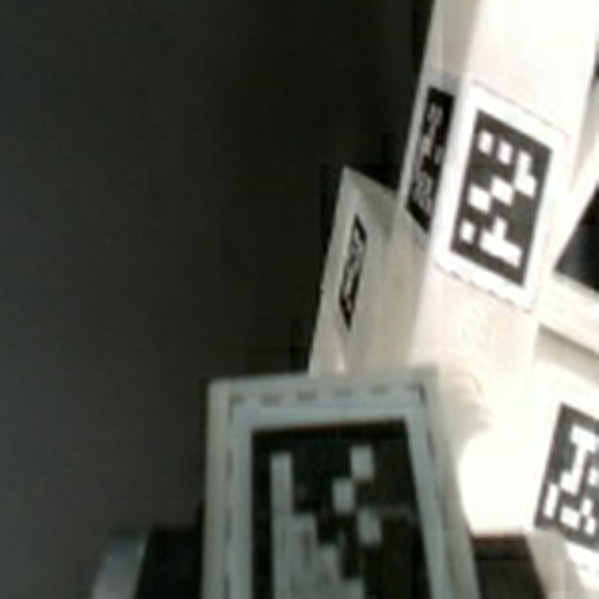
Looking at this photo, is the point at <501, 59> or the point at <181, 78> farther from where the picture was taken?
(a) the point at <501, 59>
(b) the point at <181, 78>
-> b
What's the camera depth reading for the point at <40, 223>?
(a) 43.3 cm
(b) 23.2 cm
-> b
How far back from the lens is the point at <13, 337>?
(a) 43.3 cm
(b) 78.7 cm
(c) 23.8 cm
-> c
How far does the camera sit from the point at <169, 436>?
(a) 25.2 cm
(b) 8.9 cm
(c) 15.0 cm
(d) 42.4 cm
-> a
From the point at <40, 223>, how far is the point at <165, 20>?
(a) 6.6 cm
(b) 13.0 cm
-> a
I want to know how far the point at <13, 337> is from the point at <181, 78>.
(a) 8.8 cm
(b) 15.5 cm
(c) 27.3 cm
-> a
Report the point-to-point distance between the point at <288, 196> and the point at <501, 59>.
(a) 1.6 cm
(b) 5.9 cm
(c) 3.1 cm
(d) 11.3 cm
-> d
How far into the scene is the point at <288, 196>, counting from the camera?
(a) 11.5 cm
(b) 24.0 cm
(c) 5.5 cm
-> b
